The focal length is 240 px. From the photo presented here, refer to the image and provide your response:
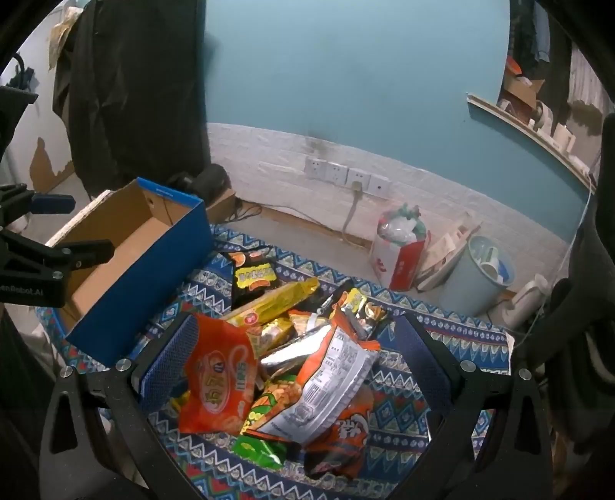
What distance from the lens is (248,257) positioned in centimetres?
35.5

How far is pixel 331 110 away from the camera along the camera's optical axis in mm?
709

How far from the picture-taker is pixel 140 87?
53.2 cm

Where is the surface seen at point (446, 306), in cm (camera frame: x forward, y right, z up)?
(78.1, 58.3, -22.6)

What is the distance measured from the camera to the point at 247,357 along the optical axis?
0.247 m

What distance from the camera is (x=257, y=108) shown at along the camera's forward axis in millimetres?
802

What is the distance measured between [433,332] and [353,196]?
26.01 inches

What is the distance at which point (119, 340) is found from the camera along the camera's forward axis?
26.1cm

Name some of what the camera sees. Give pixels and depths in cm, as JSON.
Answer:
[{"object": "patterned cloth", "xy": [415, 415], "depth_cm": 25.2}, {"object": "orange bag", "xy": [219, 369], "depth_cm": 22.5}]

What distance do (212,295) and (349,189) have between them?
0.695 m

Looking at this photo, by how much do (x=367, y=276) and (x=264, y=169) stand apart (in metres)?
0.623

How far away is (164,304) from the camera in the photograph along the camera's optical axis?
0.336 m

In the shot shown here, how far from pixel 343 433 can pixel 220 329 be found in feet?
0.586

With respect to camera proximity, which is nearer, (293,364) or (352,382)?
(352,382)

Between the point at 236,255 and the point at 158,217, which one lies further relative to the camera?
the point at 158,217

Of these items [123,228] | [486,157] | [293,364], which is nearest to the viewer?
[293,364]

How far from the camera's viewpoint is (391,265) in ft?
2.410

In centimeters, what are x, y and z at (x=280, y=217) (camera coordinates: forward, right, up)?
(109.8, -7.9, 14.7)
